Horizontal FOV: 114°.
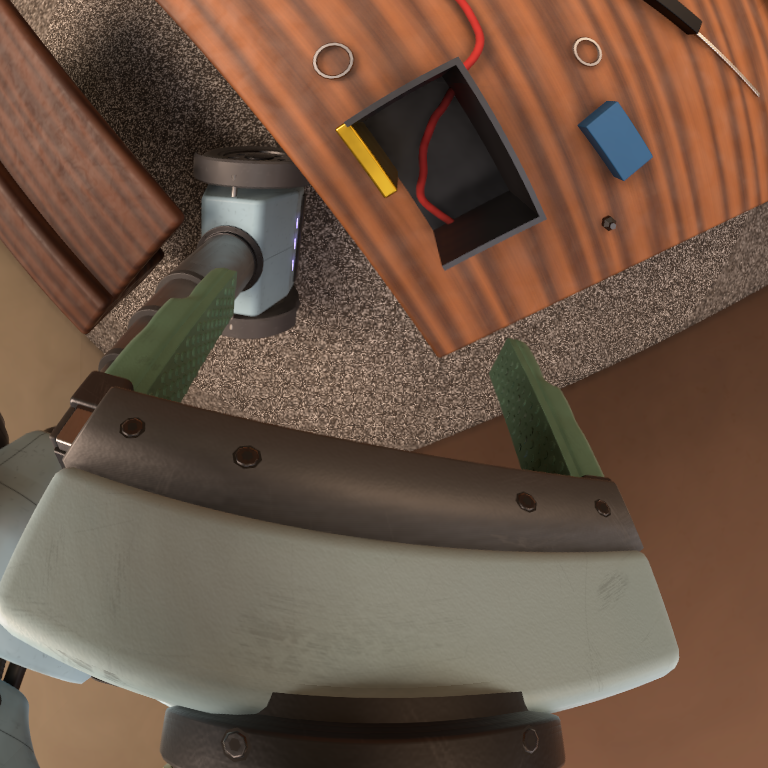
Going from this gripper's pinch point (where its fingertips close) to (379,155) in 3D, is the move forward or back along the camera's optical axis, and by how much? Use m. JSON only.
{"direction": "forward", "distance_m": 0.200}

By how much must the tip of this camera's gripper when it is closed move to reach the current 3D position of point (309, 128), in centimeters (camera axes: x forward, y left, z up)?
(24.6, 8.6, 28.9)

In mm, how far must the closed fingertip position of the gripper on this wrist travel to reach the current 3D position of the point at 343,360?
1465

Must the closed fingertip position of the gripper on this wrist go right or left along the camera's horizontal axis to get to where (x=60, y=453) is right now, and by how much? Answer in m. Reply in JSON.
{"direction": "left", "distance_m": 0.060}

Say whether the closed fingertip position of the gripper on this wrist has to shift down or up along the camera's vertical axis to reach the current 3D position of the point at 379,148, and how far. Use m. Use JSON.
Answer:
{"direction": "up", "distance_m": 0.243}

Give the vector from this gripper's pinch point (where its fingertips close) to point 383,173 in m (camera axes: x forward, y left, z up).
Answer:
(0.176, -0.004, 0.174)

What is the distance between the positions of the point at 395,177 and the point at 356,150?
70mm

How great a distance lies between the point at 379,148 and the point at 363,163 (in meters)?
0.090

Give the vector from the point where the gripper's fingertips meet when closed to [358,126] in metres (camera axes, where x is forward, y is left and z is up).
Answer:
(0.179, 0.021, 0.235)

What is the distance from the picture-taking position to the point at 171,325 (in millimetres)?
98

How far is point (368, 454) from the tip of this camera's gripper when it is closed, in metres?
0.092

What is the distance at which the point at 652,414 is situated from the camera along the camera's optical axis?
1275mm

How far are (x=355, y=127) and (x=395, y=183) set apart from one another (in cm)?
6.9

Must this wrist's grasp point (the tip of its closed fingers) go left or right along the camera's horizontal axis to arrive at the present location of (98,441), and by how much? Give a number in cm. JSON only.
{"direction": "left", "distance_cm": 4.1}

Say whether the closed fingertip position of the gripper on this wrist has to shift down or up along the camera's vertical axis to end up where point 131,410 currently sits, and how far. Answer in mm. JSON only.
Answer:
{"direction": "down", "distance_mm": 28}

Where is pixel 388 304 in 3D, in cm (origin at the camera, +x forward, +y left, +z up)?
(142.7, -1.7, 29.7)

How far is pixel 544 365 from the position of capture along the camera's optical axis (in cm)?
157.8

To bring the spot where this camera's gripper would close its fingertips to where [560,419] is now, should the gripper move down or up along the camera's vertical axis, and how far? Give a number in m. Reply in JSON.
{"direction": "down", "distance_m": 0.035}

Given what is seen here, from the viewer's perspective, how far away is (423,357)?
1.580 meters

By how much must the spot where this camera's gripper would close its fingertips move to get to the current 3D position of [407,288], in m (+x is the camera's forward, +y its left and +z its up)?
(0.390, -0.038, 0.112)
